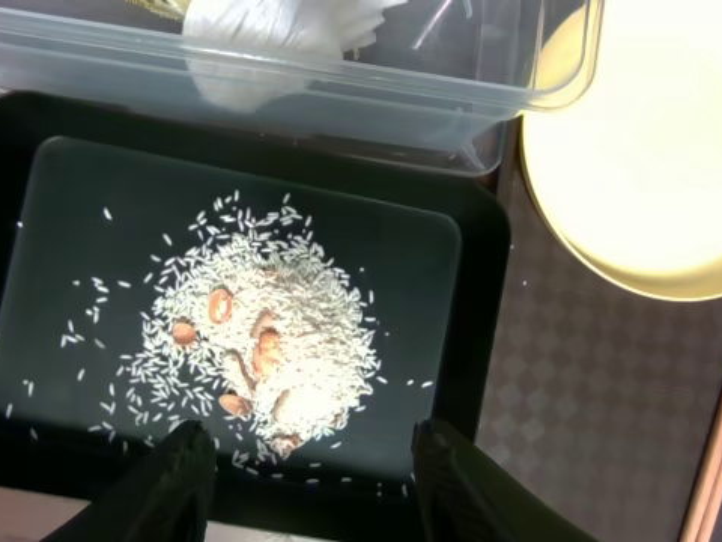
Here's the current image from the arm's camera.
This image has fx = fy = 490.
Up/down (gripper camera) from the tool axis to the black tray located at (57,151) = Up
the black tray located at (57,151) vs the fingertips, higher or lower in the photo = Higher
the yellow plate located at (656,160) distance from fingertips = 12.0 inches
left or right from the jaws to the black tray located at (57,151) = Left
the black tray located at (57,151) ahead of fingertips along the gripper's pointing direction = 7.9 inches
